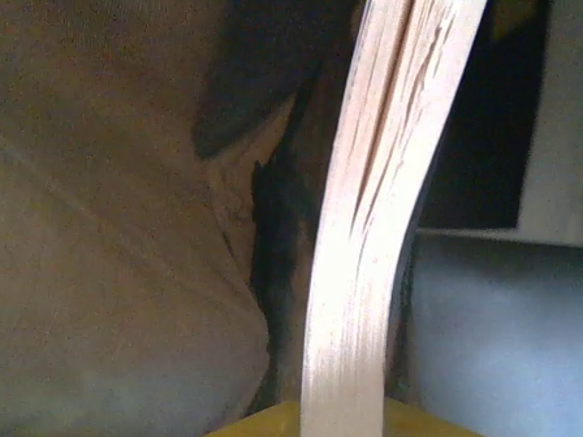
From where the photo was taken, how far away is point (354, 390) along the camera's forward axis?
57 millimetres

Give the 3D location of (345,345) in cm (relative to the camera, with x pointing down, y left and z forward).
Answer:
(1.4, -0.6, 5.7)

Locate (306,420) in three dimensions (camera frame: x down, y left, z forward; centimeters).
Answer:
(2.3, -0.2, 5.6)

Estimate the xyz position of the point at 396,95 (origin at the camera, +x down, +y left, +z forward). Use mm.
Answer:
(-14, -12, 57)

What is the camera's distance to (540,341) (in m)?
0.163

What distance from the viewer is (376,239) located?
0.058 metres

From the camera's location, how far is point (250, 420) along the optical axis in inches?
3.17

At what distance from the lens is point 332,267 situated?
5.8 cm

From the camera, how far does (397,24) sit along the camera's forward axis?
56 mm

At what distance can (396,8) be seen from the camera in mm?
56

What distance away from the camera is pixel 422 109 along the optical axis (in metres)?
0.057

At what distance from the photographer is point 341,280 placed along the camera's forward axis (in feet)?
0.190
